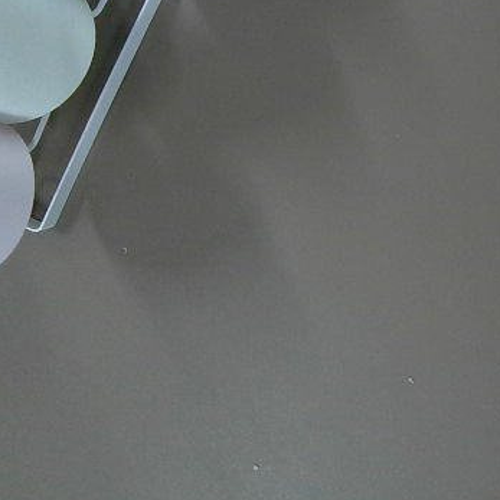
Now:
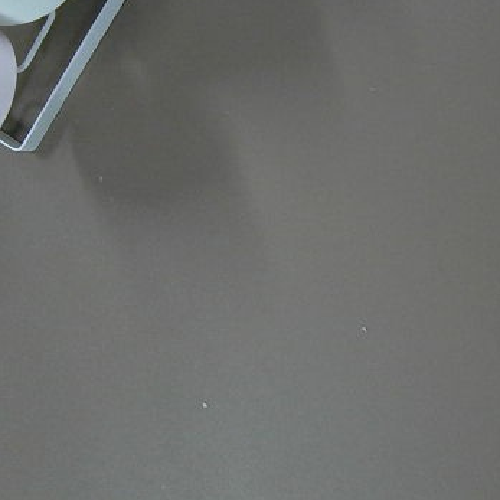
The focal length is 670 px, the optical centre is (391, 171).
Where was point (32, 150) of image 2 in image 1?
[52, 226]
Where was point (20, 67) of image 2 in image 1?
[31, 145]
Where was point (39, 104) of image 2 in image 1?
[54, 180]
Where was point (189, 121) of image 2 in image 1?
[211, 184]
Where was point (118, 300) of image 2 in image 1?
[157, 370]
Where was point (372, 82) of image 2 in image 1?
[396, 129]
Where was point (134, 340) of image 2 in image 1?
[178, 409]
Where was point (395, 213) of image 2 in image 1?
[432, 261]
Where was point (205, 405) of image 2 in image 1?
[256, 467]
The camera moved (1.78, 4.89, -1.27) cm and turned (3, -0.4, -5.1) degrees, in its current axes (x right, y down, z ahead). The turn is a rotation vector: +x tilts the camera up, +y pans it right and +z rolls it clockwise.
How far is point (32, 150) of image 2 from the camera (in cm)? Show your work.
Same point in image 1: (52, 226)
Lens distortion: small
With the camera's turn undone = (52, 226) rotated by (-3, 0.4, 5.1) degrees = (51, 231)
Disparity in y = 231 - 150 = 81 px
Pixels from centre = 231 - 171 = 60 px
Depth = (focal length × move down - pixels from centre × move ahead) / disparity = (670 × 4.89 - 60 × (-1.27)) / 81 = (3276.3 - (-76.2)) / 81 = 3352.5 / 81 = 41.4 cm
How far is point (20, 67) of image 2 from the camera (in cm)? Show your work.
Same point in image 1: (31, 145)
Lens distortion: small
With the camera's turn undone = (31, 145) rotated by (-3, 0.4, 5.1) degrees = (40, 149)
Disparity in y = 149 - 67 = 82 px
Pixels from centre = 149 - 171 = -22 px
Depth = (focal length × move down - pixels from centre × move ahead) / disparity = (670 × 4.89 - (-22) × (-1.27)) / 82 = (3276.3 - 27.94) / 82 = 3248.36 / 82 = 39.6 cm
